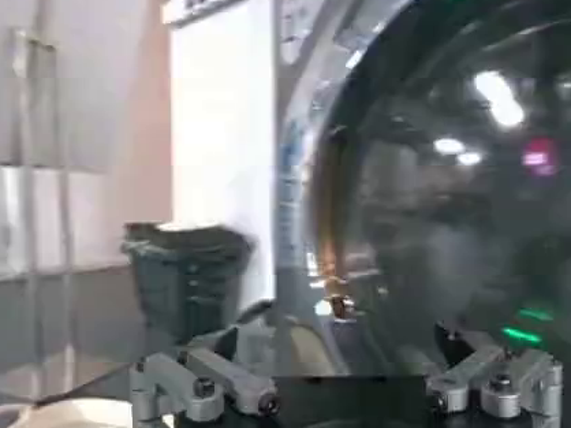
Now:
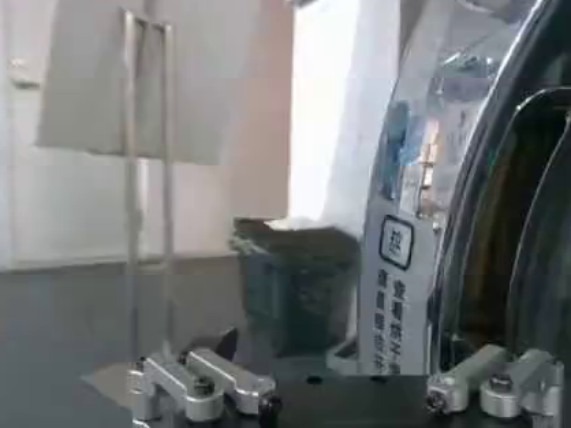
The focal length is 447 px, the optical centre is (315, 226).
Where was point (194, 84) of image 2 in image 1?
[85, 97]
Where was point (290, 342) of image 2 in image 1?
[187, 332]
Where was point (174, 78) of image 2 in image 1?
[65, 92]
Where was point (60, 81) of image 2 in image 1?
out of view
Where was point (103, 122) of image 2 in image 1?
out of view
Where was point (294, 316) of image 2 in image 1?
[191, 307]
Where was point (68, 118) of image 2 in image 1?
out of view
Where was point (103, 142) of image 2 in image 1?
out of view
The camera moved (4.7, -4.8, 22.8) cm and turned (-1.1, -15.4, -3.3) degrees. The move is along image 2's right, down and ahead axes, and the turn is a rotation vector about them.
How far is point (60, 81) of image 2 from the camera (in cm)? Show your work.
Match in image 1: out of view, so can't triangulate
Depth by eye ≈ 106.8 cm
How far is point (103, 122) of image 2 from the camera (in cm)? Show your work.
Match in image 1: out of view, so can't triangulate
Depth by eye ≈ 116.3 cm
